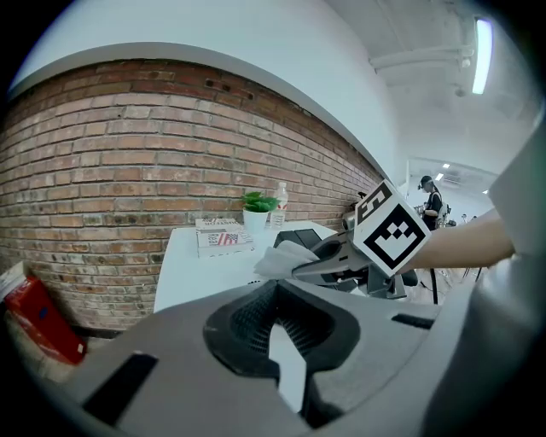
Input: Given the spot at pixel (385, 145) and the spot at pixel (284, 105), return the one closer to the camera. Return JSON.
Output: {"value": "spot at pixel (284, 105)"}
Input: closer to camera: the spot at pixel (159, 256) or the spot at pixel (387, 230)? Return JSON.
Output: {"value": "spot at pixel (387, 230)"}
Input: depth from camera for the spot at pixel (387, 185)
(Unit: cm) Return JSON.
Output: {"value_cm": 11.6}
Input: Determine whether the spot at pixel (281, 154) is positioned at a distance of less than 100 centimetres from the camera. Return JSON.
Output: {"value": true}
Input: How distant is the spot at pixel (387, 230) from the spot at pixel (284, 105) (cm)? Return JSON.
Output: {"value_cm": 78.8}
